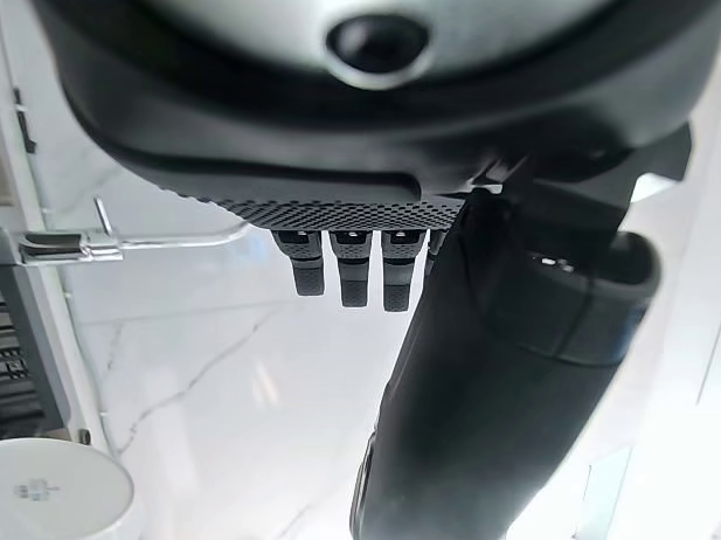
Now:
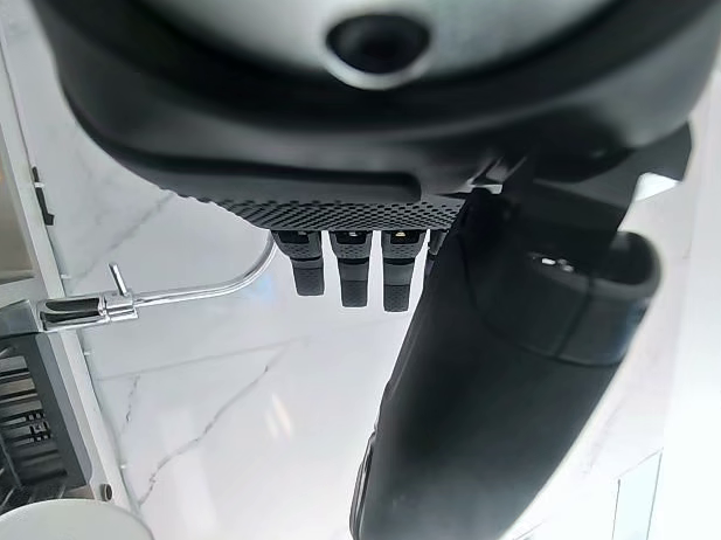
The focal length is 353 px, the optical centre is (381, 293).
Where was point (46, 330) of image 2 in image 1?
[24, 263]
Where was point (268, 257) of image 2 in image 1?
hidden
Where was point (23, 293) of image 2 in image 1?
[0, 222]
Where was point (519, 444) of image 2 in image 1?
on the gripper
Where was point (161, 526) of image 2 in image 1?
[140, 477]
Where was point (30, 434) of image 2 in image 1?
[7, 371]
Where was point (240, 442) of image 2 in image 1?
[224, 399]
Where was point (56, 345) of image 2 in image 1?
[35, 281]
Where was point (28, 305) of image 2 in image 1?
[6, 235]
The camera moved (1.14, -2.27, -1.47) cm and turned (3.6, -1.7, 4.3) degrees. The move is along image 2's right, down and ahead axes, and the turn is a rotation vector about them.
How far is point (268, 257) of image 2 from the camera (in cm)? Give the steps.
Same point in image 1: hidden, so can't triangulate
Estimated depth ≈ 57.6 cm
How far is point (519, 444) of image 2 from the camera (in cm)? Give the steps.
Same point in image 1: it moves with the camera, so can't triangulate
Estimated depth ≈ 6.7 cm
